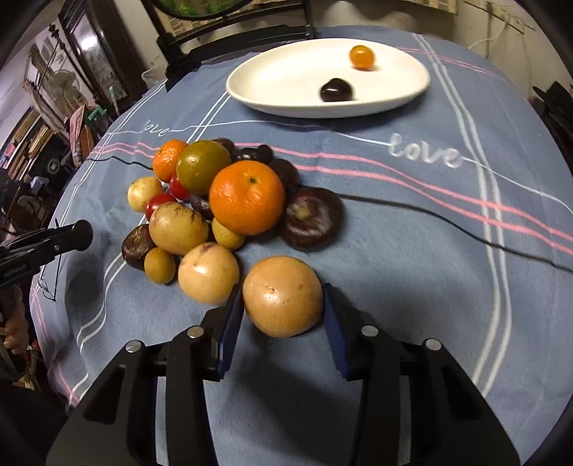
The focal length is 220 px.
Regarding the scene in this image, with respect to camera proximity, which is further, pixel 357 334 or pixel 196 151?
pixel 196 151

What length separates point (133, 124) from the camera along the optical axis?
331mm

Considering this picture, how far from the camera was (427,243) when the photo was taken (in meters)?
0.116

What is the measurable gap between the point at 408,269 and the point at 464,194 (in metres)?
0.080

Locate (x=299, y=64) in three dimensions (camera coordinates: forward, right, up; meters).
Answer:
(0.264, 0.025, 0.260)

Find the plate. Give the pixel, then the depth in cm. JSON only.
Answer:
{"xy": [258, 85], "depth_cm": 24.7}

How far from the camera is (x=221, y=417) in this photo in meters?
0.096

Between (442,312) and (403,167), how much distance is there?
111mm

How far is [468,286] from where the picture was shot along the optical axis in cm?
9.5

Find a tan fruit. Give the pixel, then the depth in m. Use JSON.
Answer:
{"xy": [283, 295], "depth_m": 0.099}

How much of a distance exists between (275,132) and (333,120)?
0.059 metres

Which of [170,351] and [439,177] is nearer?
[170,351]

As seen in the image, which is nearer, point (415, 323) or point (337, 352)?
point (337, 352)

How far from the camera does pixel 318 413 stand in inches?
3.51

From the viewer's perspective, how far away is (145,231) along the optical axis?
0.164m

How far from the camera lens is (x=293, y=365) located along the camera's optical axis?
0.106 meters

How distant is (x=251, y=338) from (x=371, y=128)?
19.6 cm

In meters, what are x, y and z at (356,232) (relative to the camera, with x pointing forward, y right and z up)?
(0.135, 0.046, 0.001)

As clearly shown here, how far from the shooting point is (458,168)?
5.19 inches
